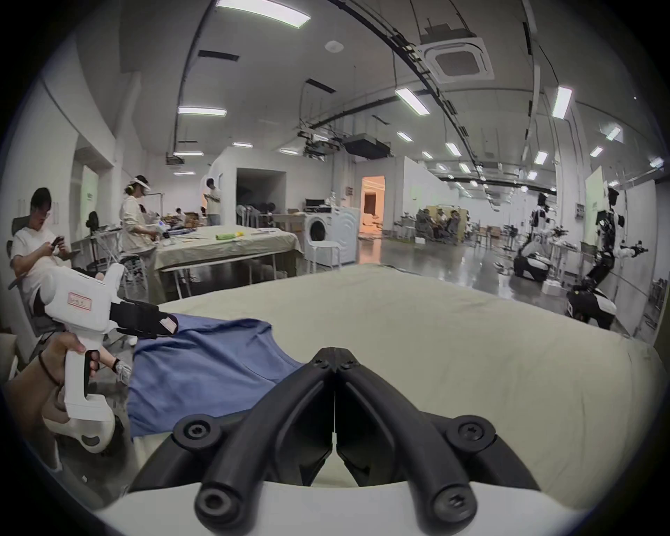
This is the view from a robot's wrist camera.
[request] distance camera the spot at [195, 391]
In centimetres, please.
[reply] 23.8 cm
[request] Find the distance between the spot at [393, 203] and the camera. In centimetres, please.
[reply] 698.8 cm
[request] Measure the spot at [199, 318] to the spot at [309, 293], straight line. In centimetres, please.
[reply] 38.1 cm
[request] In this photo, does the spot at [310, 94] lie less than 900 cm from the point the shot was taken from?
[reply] yes
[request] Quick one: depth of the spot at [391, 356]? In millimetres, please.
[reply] 378 mm
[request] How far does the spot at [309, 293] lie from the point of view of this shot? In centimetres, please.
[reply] 70.5 cm
